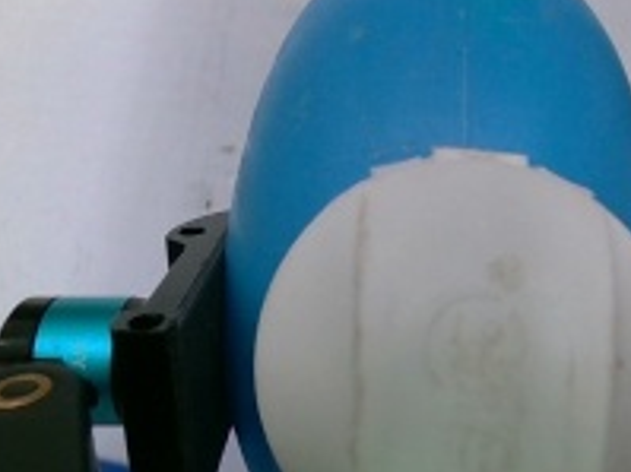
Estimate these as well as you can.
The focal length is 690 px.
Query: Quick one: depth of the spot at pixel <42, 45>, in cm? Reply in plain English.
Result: From the viewpoint of this photo, the spot at pixel <42, 45> is 39.2 centimeters away.
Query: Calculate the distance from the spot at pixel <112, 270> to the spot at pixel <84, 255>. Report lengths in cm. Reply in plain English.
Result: In the real scene, the spot at pixel <112, 270> and the spot at pixel <84, 255> are separated by 1.8 centimeters, point to point.
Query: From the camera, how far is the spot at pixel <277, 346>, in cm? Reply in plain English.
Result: The depth of the spot at pixel <277, 346> is 6.8 centimeters.
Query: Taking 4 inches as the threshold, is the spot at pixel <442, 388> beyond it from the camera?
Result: no
